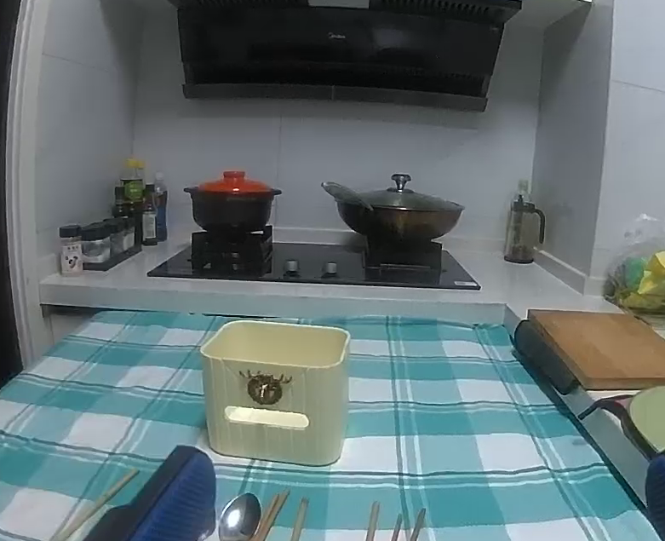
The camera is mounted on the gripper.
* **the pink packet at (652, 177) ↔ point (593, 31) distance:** Pink packet not visible
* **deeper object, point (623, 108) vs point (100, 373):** Point (623, 108)
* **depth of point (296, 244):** 149 centimeters
